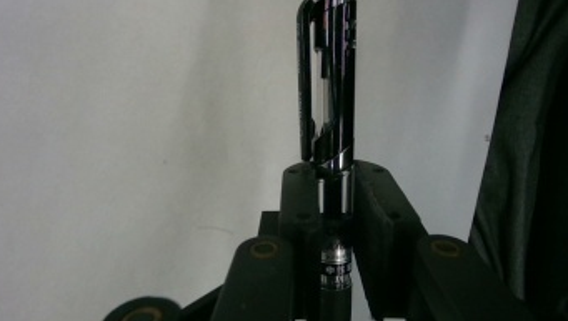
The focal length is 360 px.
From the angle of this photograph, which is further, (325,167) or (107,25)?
(107,25)

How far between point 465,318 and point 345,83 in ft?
0.168

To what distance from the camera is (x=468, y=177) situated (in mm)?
169

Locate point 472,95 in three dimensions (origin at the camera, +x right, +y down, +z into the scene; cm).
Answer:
(9.2, -3.2, 17.2)

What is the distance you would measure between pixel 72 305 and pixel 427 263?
0.140 m

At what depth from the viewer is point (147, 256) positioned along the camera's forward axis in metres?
0.148

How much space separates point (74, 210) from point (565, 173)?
0.932ft

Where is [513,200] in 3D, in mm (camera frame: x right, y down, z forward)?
(161, 28, 242)

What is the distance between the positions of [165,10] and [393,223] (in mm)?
134

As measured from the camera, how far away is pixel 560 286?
23.0 centimetres

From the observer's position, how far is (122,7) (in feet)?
0.501

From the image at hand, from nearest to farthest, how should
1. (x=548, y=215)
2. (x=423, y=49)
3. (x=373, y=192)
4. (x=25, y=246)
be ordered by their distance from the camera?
(x=373, y=192), (x=25, y=246), (x=423, y=49), (x=548, y=215)

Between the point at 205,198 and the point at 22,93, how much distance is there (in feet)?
0.268

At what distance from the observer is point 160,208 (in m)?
0.150

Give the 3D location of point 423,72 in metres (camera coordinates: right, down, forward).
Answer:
(0.067, -0.042, 0.169)

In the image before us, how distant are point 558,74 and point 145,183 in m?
0.281

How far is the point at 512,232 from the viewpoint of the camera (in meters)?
0.244

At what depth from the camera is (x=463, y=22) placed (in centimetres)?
17.3

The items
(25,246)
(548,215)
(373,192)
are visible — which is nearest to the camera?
(373,192)

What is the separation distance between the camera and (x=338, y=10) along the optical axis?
7.7 centimetres

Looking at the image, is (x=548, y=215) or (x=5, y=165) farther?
(x=548, y=215)

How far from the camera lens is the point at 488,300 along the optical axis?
5.2 centimetres

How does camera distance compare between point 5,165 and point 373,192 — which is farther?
point 5,165
